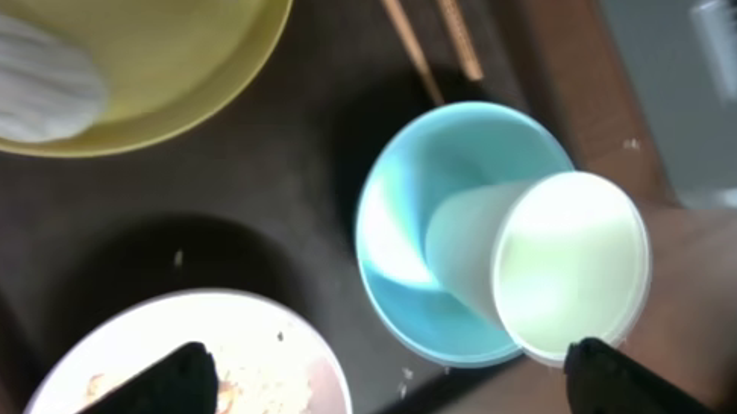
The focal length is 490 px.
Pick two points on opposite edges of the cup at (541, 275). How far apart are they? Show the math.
Physical span: about 7.4 cm
Endpoints: (525, 181), (557, 366)
Span in pixels = sqrt((557 - 525)^2 + (366 - 181)^2) = 188 px
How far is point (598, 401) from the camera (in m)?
0.088
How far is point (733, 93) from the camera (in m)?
0.264
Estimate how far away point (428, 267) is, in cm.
25.5
